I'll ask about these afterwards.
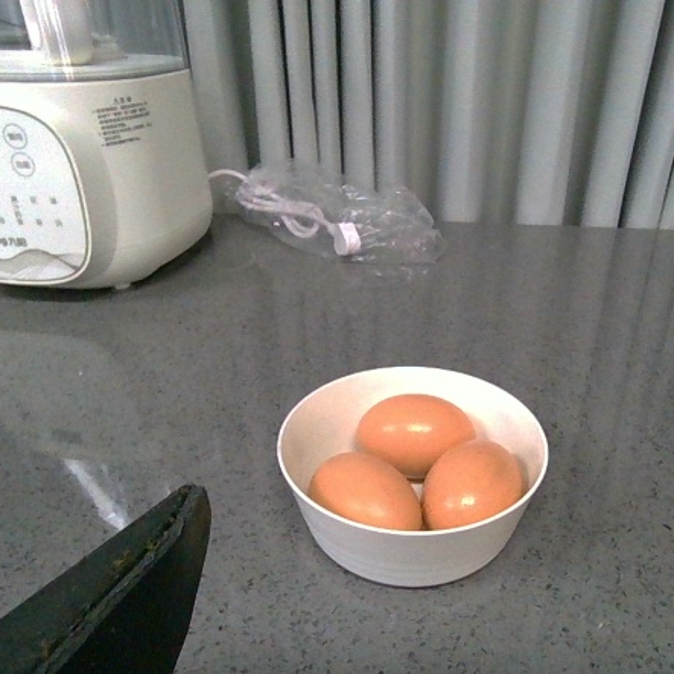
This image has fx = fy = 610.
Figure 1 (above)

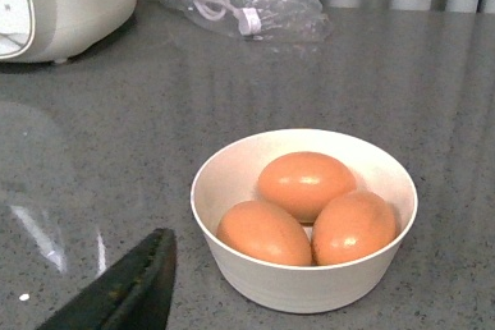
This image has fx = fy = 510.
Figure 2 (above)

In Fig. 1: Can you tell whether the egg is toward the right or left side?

right

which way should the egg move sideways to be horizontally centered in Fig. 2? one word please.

left

